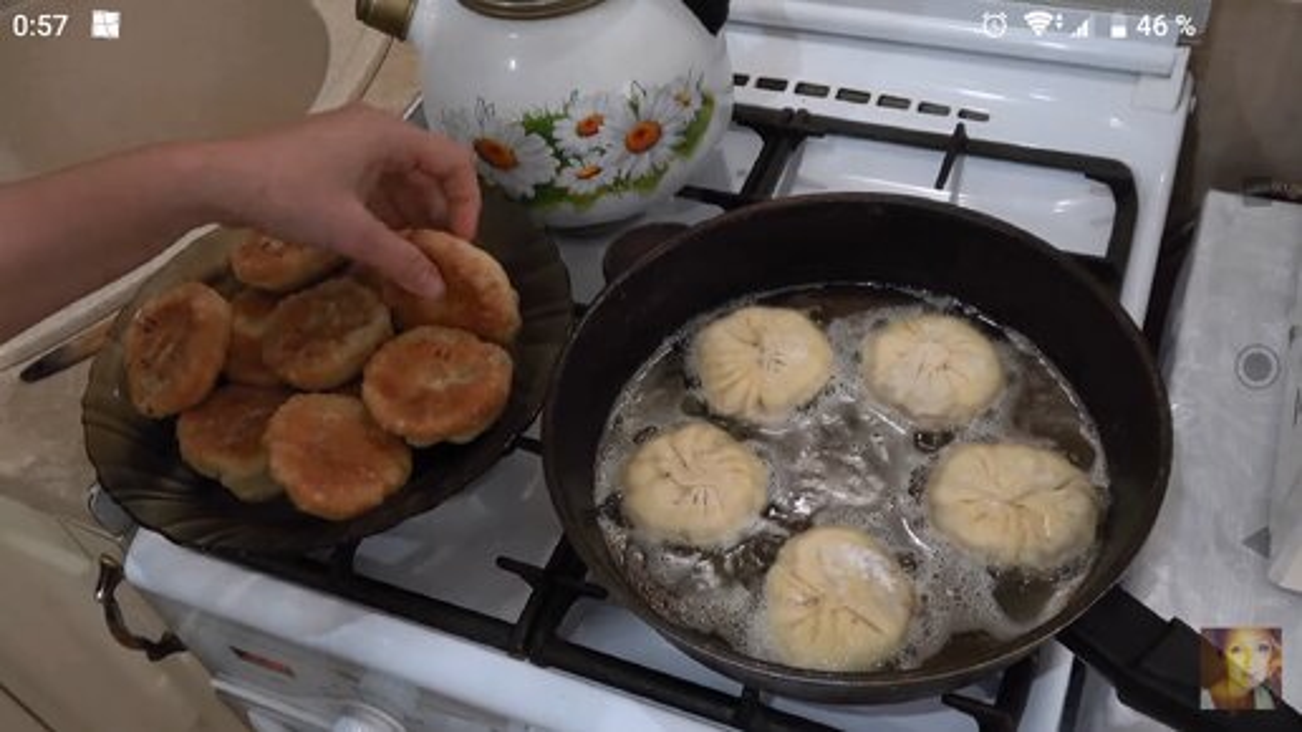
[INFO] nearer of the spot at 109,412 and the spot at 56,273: the spot at 56,273
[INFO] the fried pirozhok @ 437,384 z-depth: 82.7 cm
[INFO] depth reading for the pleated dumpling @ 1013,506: 79.0 cm
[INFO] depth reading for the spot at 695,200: 96.3 cm
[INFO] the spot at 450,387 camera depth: 82.5 cm
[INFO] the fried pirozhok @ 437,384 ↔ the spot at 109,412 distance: 16.2 cm
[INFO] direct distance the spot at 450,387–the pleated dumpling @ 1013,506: 26.0 cm
